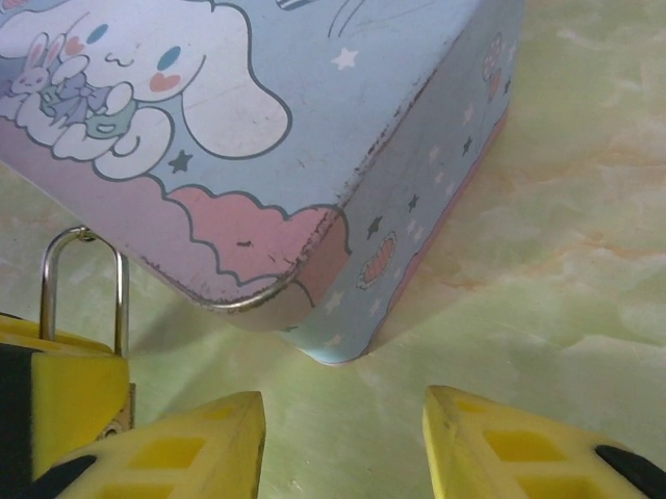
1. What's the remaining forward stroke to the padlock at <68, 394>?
0.011 meters.
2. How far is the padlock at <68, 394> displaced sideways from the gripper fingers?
0.072 meters left.
